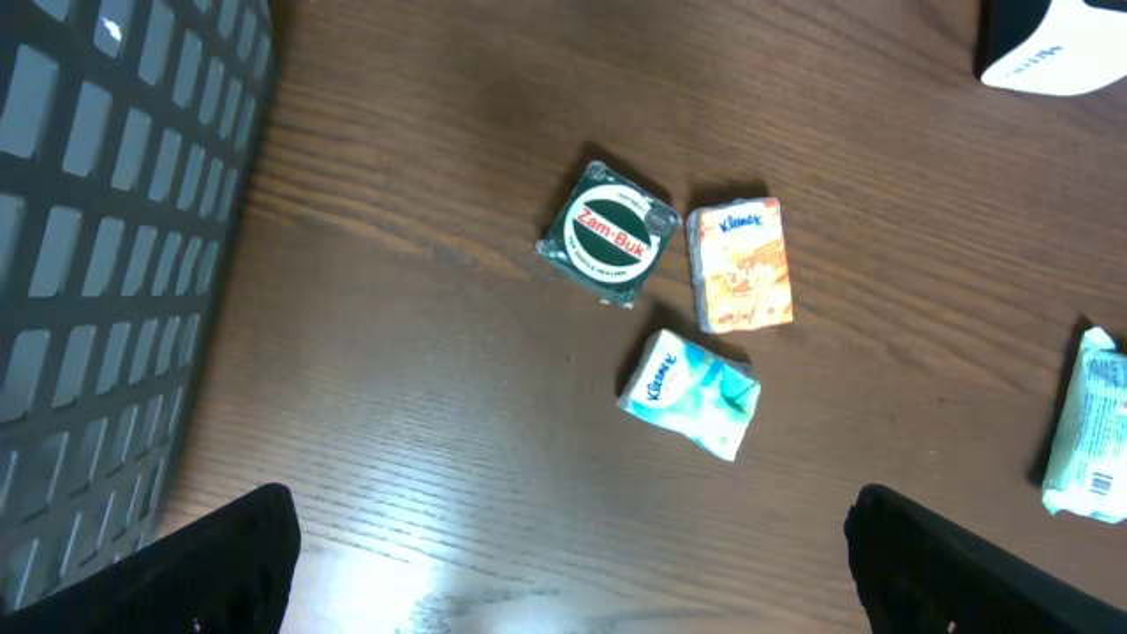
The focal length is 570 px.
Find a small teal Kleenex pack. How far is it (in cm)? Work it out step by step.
Position in the image: (691, 393)
Edge pixels: (639, 365), (748, 419)
Apparent span = √((748 - 639)² + (419 - 365)²) = 122 px
True span ≈ 7.2 cm
Distance = focal length · true span / apparent span = 570 · 7.2 / 122 = 33.6 cm
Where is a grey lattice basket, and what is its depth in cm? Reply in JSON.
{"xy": [138, 76], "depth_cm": 17.8}
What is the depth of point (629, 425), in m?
0.35
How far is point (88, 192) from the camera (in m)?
0.17
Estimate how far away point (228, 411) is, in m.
0.32
